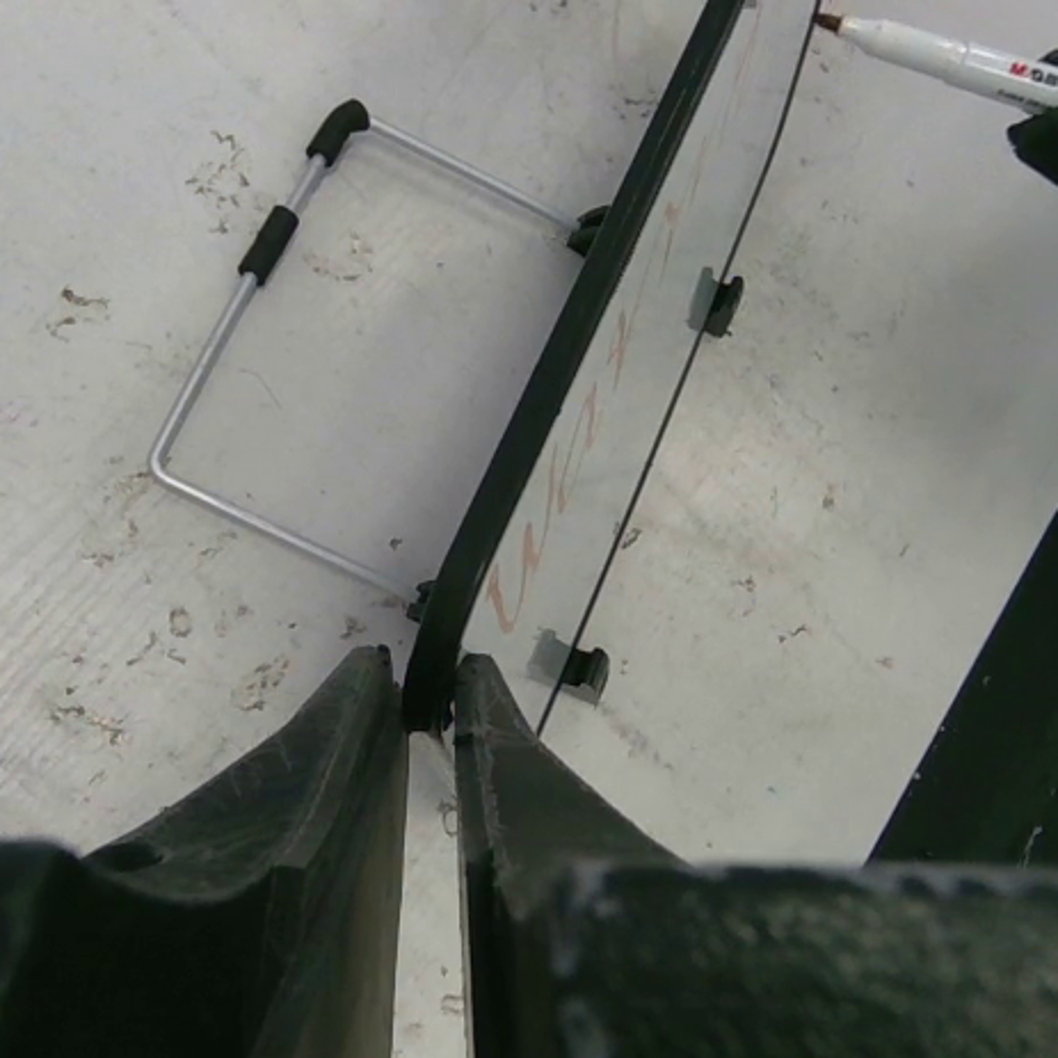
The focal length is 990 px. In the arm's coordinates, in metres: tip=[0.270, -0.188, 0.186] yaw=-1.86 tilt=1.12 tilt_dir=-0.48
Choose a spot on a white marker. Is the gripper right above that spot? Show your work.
White marker: at (1006, 78)
Going straight down, the gripper lands at: (247, 715)
Gap right in the image ≈ 0.139 m
Gap up in the image ≈ 0.142 m
Image right, in the arm's axes = (cos(yaw), sin(yaw)) = (cos(-1.86), sin(-1.86)) = (-0.285, -0.958)
Image up, in the arm's axes = (-sin(yaw), cos(yaw)) = (0.958, -0.285)
Move = gap right × image right + gap up × image up = 0.139 × (-0.285, -0.958) + 0.142 × (0.958, -0.285) = (0.096, -0.174) m
New position = tip + move = (0.270, -0.188) + (0.096, -0.174) = (0.366, -0.362) m
Length of the move = √(0.096² + (-0.174)²) = 0.199 m
Lined up (within 0.02 m)? 0.199 ≥ 0.02, so no
